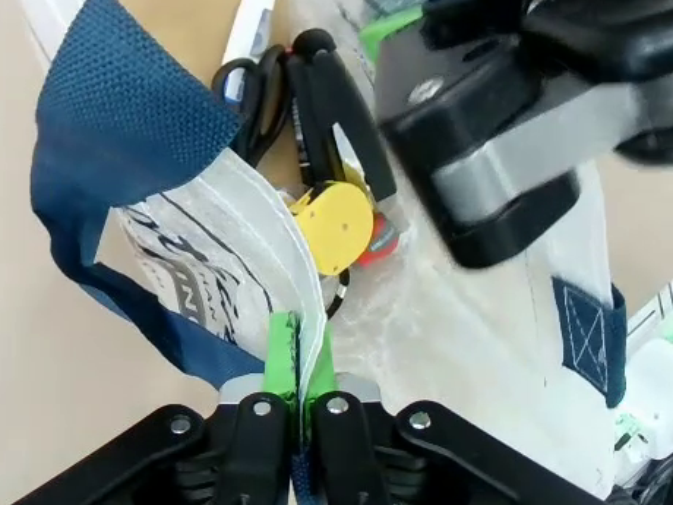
Camera distance of the surface at (337, 454)? [cm] Round it. Don't use digits.
Ten centimetres

Camera distance of the surface at (643, 426)? [cm] Round it. Don't use digits.
Sixty-five centimetres

Camera distance of the surface at (634, 249)? [cm] Round it. Don't use digits.
Fifty-one centimetres

Camera distance of the surface at (328, 403)? [cm] Round it. Don't use digits.
Eleven centimetres

Camera distance of the surface at (533, 136)? [cm] Round it. Don't use digits.
Seven centimetres

Camera distance of the surface at (38, 341)? [cm] Round it. Don't use digits.
Thirty-eight centimetres

